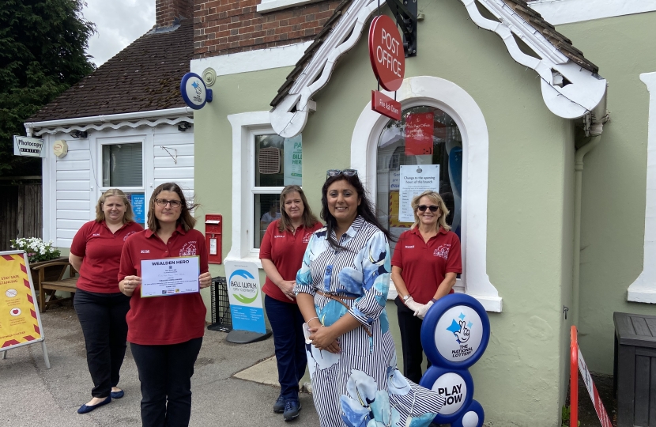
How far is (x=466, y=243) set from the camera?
3.80 metres

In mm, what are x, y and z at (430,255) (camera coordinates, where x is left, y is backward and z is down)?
(-783, -3570, 323)

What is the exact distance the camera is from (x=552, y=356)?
11.5 ft

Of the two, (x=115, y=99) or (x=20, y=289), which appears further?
(x=115, y=99)

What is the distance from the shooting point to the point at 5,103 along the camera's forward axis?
10961mm

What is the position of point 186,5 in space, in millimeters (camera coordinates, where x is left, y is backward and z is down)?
(3448, -11344, -5061)

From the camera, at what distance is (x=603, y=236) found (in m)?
4.60

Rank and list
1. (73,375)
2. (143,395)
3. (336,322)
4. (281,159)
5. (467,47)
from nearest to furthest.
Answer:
1. (336,322)
2. (143,395)
3. (467,47)
4. (73,375)
5. (281,159)

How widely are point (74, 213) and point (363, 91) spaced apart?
6.86 m

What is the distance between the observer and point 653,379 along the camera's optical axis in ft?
11.2

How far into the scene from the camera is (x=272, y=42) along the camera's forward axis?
241 inches

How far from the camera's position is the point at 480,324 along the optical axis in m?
3.20

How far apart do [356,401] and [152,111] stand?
6281 millimetres

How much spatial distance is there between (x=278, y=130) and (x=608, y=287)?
3551mm

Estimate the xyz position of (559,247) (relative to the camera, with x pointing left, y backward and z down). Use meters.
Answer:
(-1.70, -3.43, 0.25)

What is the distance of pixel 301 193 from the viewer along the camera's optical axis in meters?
3.94

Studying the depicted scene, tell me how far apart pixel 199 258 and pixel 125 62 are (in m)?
8.14

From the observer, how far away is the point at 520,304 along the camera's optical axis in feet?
11.8

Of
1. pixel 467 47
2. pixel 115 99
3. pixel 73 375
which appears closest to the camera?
pixel 467 47

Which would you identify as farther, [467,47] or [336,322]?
[467,47]

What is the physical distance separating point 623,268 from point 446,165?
6.84ft

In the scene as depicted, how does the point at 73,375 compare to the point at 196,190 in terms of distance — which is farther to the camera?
the point at 196,190

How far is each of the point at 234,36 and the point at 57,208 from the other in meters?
5.14
